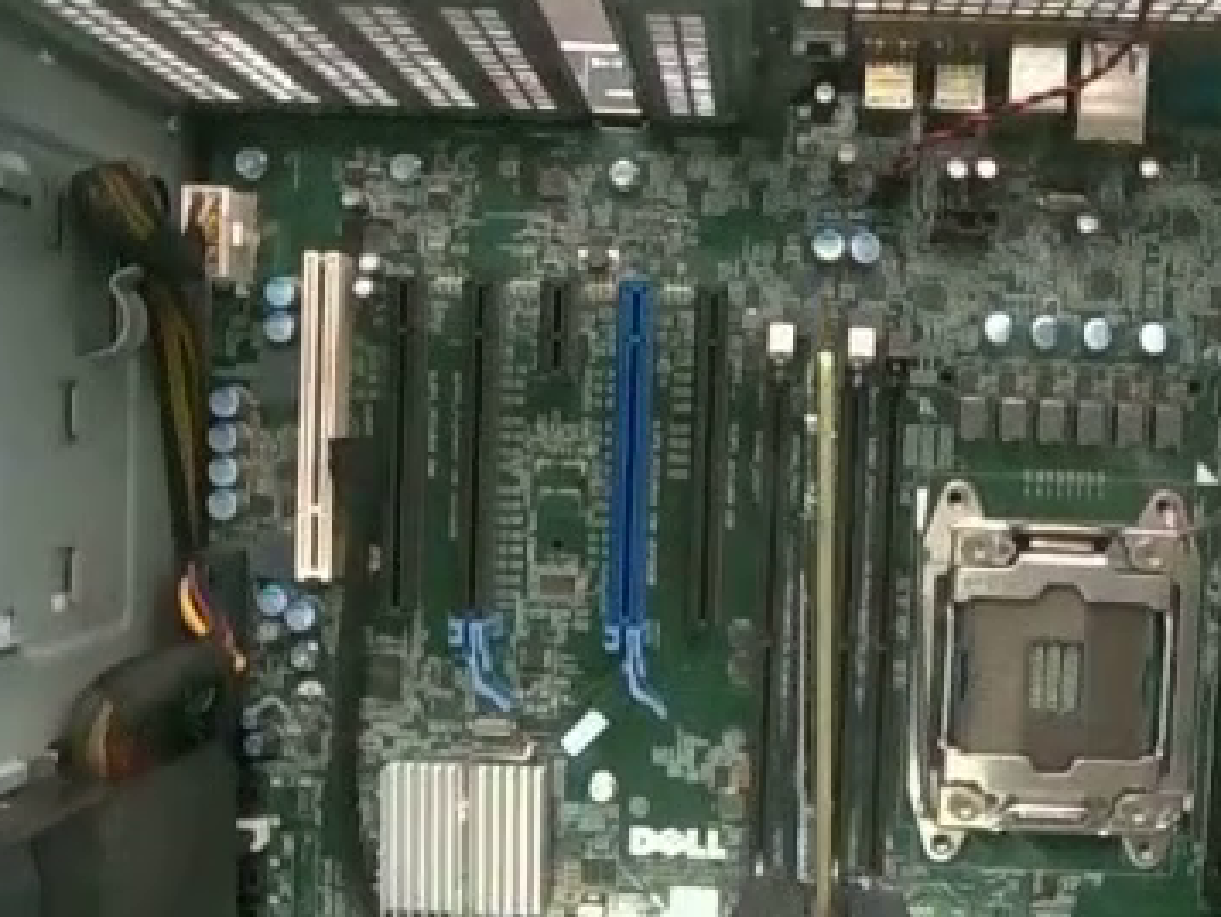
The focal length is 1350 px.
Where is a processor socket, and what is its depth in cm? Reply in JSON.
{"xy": [1055, 627], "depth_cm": 36.3}
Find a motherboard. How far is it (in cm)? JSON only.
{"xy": [887, 491], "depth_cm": 36.3}
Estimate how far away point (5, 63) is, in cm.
27.4
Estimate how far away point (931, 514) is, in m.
0.363
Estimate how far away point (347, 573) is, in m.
0.355
